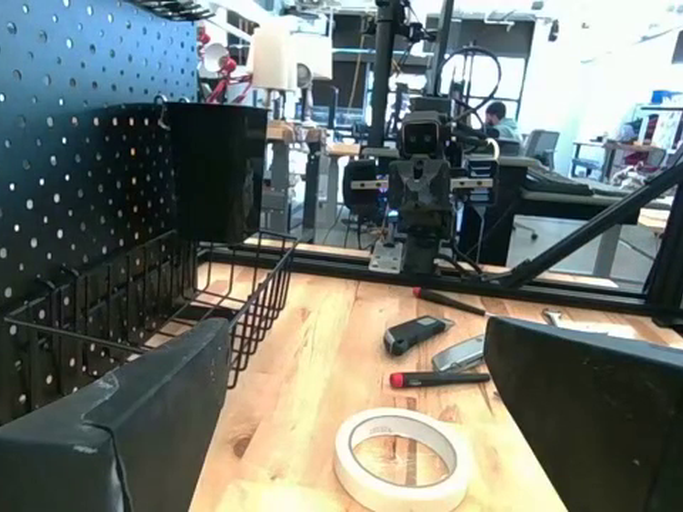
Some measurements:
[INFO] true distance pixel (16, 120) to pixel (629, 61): 5662 mm
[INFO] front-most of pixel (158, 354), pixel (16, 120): pixel (158, 354)
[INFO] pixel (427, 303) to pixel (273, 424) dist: 360 mm
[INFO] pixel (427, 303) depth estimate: 690 mm
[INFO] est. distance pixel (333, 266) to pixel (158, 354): 695 mm
